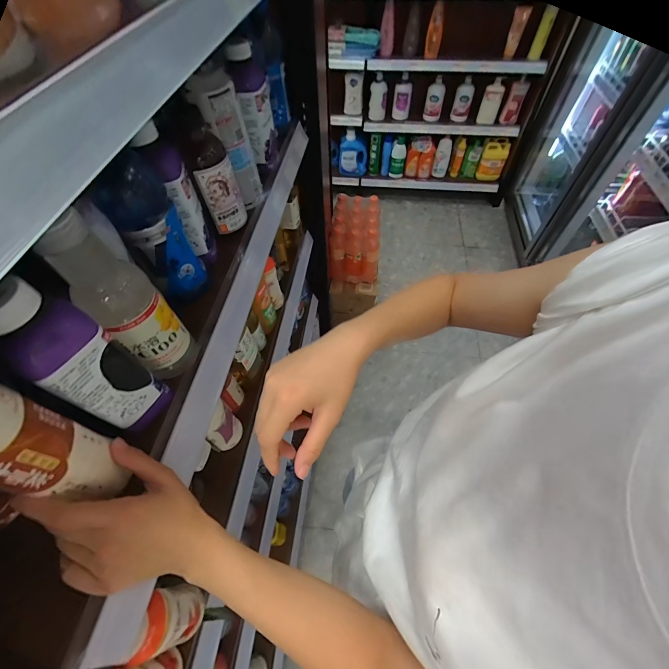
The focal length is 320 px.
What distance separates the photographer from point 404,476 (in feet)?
1.238

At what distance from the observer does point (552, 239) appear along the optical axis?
1.583 metres

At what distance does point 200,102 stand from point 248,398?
1.681 ft

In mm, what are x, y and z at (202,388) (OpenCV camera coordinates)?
(-158, 65, 388)

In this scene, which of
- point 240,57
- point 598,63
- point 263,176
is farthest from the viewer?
point 598,63

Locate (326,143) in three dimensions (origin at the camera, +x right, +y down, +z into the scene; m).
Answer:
(-0.028, -0.665, 1.130)

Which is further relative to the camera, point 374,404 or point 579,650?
point 374,404

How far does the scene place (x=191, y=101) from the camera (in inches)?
16.26

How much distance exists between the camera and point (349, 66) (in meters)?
1.849

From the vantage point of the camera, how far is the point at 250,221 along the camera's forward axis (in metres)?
0.533

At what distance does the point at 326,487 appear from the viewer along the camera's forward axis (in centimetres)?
134.1

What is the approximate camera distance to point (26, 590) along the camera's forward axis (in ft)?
0.924

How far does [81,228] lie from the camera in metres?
0.245

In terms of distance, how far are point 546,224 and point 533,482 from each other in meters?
1.721

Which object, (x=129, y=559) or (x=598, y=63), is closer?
(x=129, y=559)

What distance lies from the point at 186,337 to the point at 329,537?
108.9cm

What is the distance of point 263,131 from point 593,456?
618 millimetres

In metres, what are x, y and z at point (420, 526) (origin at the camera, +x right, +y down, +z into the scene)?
(0.072, 0.162, 0.273)

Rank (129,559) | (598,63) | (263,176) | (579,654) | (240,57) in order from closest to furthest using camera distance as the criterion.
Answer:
(579,654) → (129,559) → (240,57) → (263,176) → (598,63)

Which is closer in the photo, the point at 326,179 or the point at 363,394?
the point at 326,179

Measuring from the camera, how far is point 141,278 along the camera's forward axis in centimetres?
30.8

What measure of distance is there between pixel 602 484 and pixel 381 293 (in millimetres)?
1605

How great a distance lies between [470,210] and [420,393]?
4.874 feet
